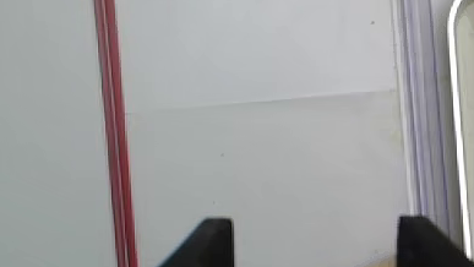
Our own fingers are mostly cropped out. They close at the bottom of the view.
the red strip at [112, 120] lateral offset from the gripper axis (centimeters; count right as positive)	-10.9
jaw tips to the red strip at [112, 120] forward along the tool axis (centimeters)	20.6
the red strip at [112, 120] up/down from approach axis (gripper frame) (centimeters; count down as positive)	4.9
